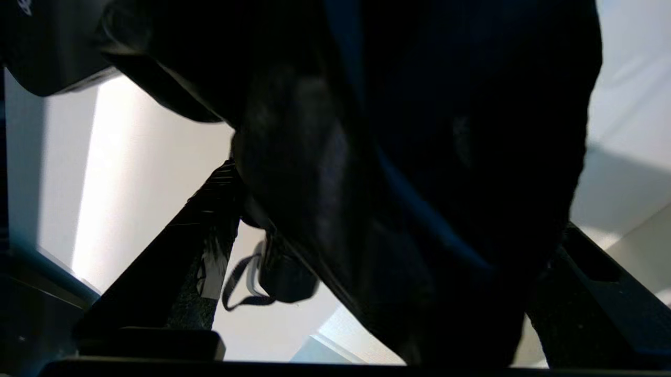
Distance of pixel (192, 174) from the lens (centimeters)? around 24.8 cm
